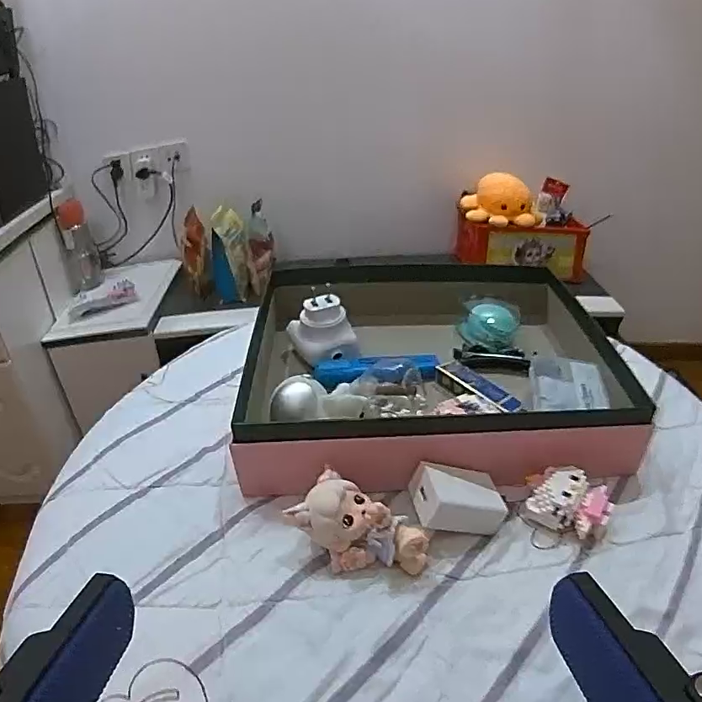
If this image were projected onto a thin screen and watched from in front of the screen, would the white rectangular block at 455,499 appear to the left or right of the silver ball?
Options: left | right
Answer: right
Putting the white rectangular block at 455,499 and the silver ball in a lunchbox without changing their sideways order in the image, on which side does the silver ball end up: right or left?
Options: left | right
Answer: left
